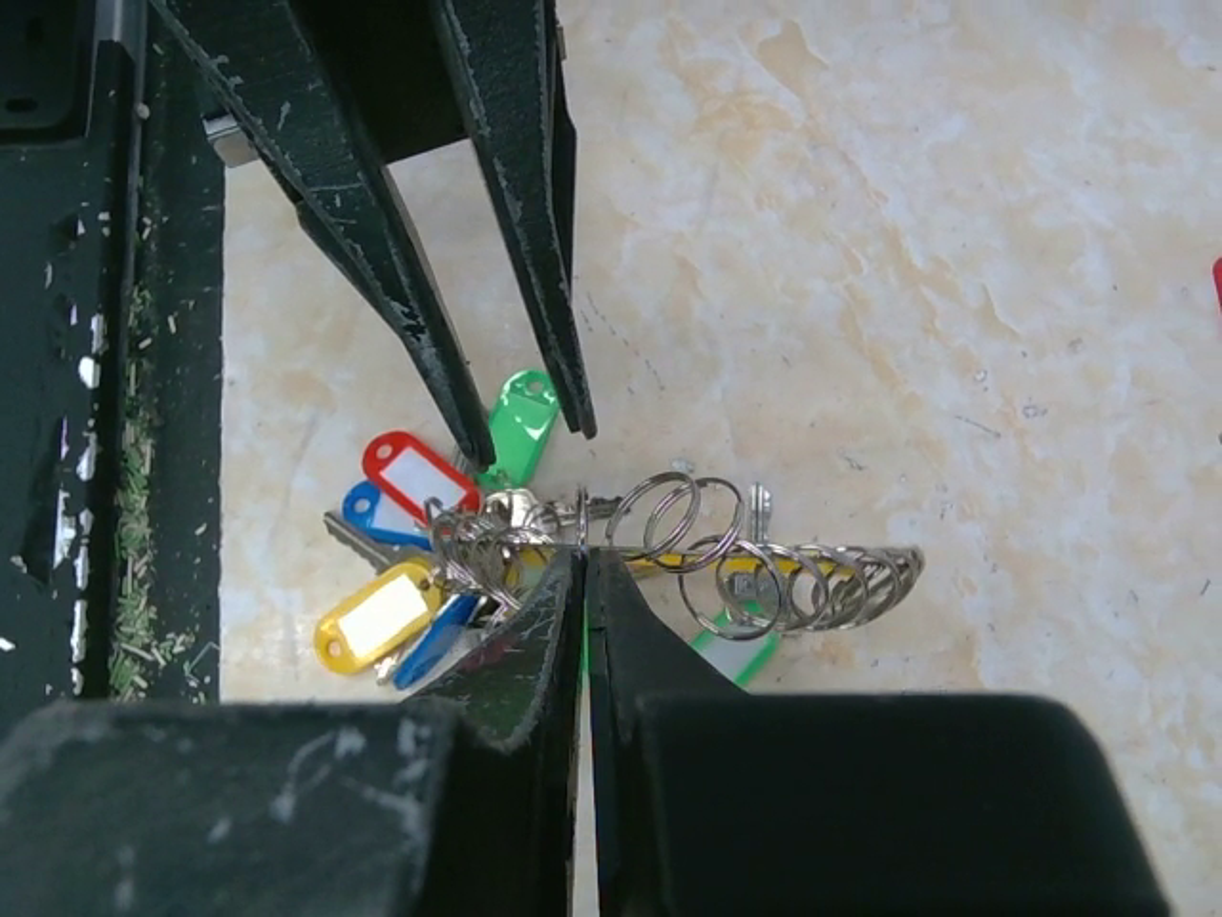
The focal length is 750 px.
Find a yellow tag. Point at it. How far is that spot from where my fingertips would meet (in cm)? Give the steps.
Where the fingertips would meet: pixel (592, 566), depth ~ 14.9 cm
Yellow tag: pixel (396, 606), depth ~ 24.6 cm
Forward = object depth - fingertip depth = 24.6 - 14.9 = 9.7 cm
Right of the fingertips ~ -6.7 cm
Down from the fingertips ~ 2.7 cm
Straight-line distance = sqrt(forward**2 + right**2 + down**2) = sqrt(9.7**2 + (-6.7)**2 + 2.7**2) = 12.1 cm
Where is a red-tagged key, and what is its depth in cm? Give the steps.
Position in the image: (409, 472)
Edges: (401, 504), (438, 456)
Size in the image = sqrt((438 - 401)**2 + (504 - 456)**2) = 61 px
True size ~ 2.1 cm
Depth = focal length * true size / size in the image = 750 * 2.1 / 61 = 25.8 cm
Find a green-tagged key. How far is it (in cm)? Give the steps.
Position in the image: (524, 411)
Edges: (496, 485), (540, 371)
Size in the image = sqrt((540 - 496)**2 + (485 - 371)**2) = 122 px
True size ~ 4.6 cm
Depth = focal length * true size / size in the image = 750 * 4.6 / 122 = 28.3 cm
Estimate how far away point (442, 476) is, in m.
0.262
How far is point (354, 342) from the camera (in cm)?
27.9
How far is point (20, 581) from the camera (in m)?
0.244
